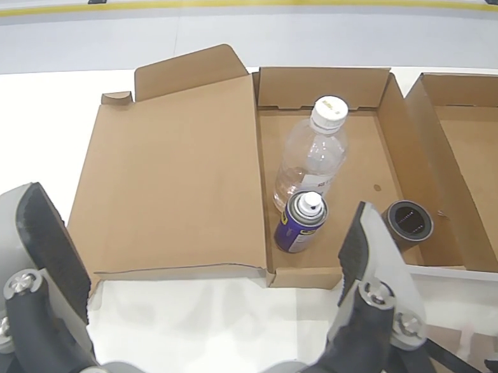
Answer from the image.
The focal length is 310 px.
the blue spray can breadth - 0.040 m.
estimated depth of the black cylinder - 0.349 m.
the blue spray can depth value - 0.316 m.
